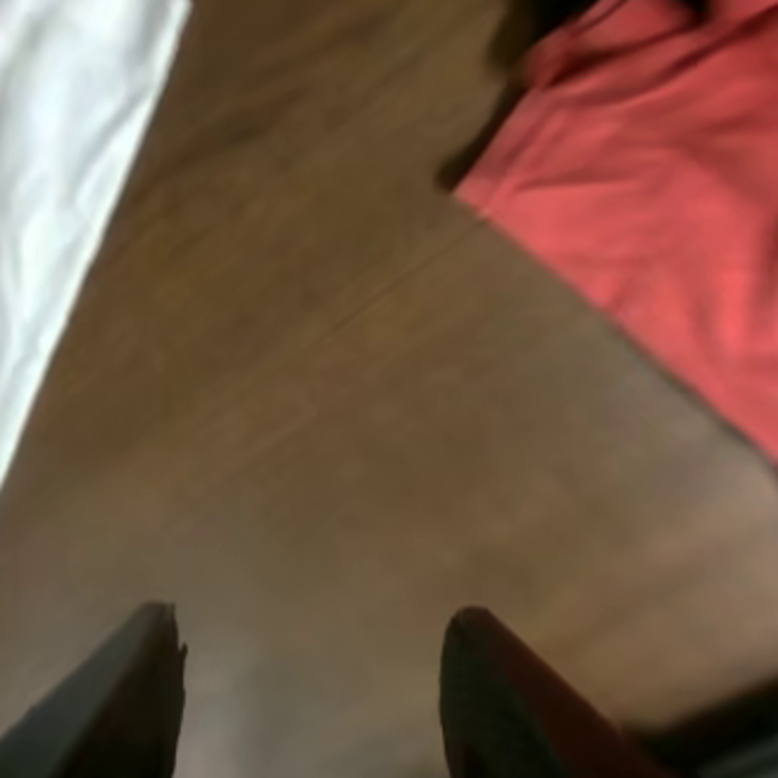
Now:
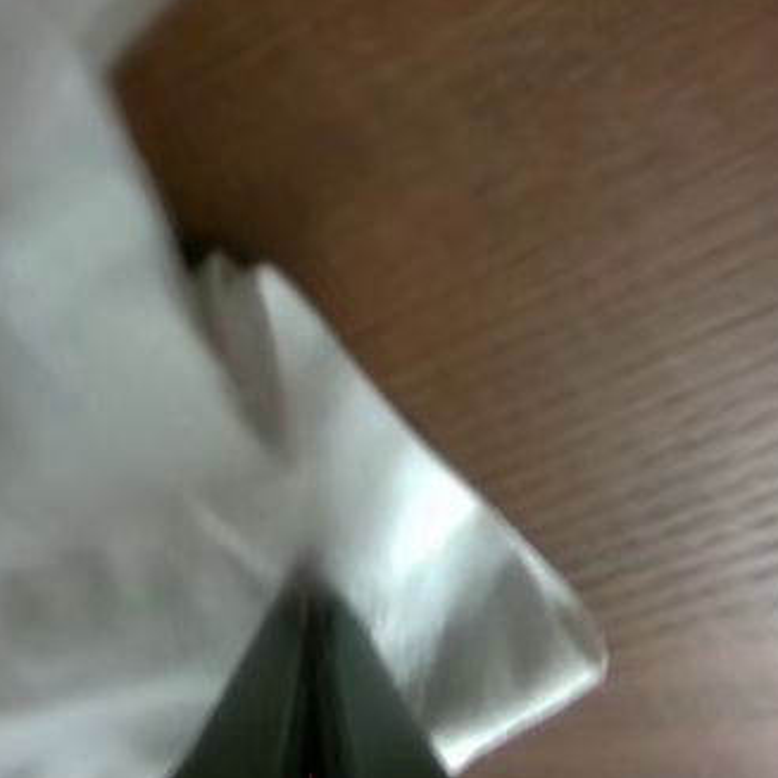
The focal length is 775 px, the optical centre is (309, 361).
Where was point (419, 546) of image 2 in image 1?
[171, 27]
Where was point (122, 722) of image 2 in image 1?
[95, 136]
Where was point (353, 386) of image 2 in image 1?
out of view
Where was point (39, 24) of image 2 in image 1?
out of view
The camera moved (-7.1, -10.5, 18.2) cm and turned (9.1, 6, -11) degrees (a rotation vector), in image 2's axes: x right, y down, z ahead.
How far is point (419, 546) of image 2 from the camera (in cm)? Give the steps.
Same point in image 1: (171, 27)
Lens distortion: small
Without the rotation = (171, 27) rotated by (-9.1, -6, 11) degrees = (149, 133)
Shift in y = 133 - 546 = -413 px
Pixels from centre = 133 - 361 = -228 px
Depth = (focal length × move down - pixels from centre × move ahead) / shift = (775 × (-10.5) - (-228) × 18.2) / (-413) = (-8137.5 - (-4149.6)) / (-413) = -3987.9 / (-413) = 9.7 cm
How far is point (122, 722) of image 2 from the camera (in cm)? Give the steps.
Same point in image 1: (95, 136)
Lens distortion: small
Without the rotation = (95, 136) rotated by (-9.1, -6, 11) degrees = (51, 215)
Shift in y = 215 - 722 = -507 px
Pixels from centre = 215 - 361 = -146 px
Depth = (focal length × move down - pixels from centre × move ahead) / shift = (775 × (-10.5) - (-146) × 18.2) / (-507) = (-8137.5 - (-2657.2)) / (-507) = -5480.3 / (-507) = 10.8 cm
